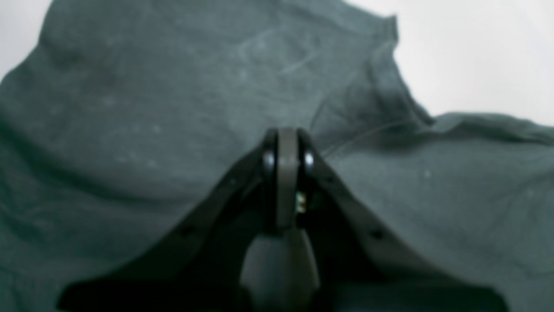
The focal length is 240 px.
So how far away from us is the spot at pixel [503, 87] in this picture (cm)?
13.8 cm
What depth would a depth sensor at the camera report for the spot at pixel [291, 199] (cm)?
10.1 cm
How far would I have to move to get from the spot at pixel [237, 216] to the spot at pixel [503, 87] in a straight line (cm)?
17.0 cm
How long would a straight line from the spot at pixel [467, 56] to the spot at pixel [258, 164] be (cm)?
14.5 cm
